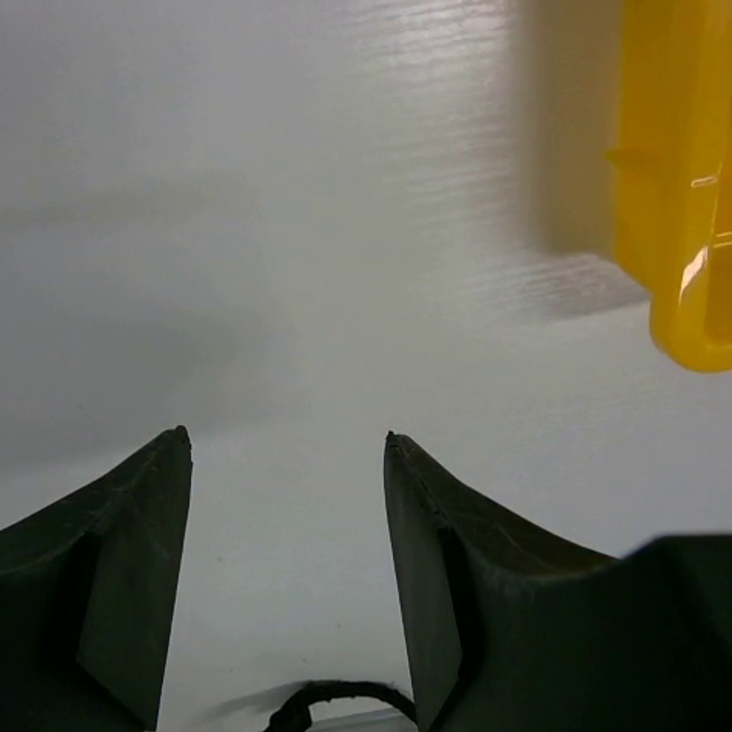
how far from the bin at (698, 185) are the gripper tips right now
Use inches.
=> 5.2 inches.
